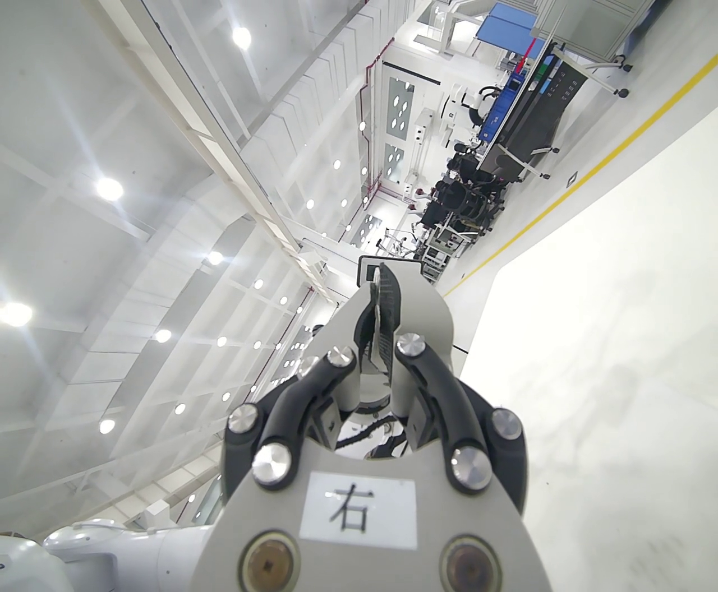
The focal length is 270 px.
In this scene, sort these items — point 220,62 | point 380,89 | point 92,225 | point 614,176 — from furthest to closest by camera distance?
point 380,89 > point 220,62 > point 92,225 > point 614,176

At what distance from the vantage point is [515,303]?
0.537m

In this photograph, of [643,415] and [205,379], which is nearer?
[643,415]

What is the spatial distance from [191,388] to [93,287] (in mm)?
2830

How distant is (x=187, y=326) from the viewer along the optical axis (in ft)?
13.869

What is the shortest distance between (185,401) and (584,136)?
698.6 centimetres

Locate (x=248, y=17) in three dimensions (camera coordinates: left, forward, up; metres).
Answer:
(1.403, 2.940, 3.074)

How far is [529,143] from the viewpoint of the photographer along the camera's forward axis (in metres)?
3.007

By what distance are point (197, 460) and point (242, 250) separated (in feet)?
16.415

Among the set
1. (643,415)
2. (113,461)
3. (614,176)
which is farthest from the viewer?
(113,461)

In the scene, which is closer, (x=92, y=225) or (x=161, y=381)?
(x=92, y=225)

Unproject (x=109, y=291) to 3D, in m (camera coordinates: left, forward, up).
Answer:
(3.160, 3.068, -0.150)

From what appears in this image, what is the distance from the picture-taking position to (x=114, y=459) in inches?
150.21

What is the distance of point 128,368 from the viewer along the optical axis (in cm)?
349.1

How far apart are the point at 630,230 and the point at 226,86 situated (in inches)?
166.98

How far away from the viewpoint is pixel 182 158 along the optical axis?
10.498 ft

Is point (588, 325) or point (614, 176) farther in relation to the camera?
point (614, 176)

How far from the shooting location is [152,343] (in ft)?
12.546

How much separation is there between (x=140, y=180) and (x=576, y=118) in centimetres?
484.9

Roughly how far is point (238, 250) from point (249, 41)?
2945mm

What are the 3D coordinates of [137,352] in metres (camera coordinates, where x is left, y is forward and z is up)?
(3.194, 3.526, -1.013)

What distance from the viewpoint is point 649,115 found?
1532 millimetres

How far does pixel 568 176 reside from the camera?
241.7cm
